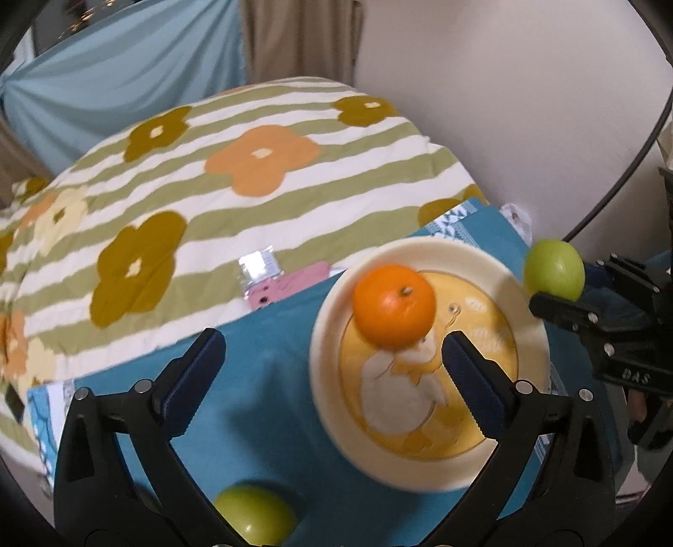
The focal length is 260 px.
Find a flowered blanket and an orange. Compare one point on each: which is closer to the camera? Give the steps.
Flowered blanket: pixel (120, 257), depth ≈ 42.4 cm
Orange: pixel (393, 298), depth ≈ 15.7 cm
Depths: 15.7 < 42.4
Answer: orange
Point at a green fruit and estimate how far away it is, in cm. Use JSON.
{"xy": [552, 268], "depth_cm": 12.2}
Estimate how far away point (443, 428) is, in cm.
15.1
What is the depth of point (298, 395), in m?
0.17
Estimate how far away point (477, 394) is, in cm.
7.2
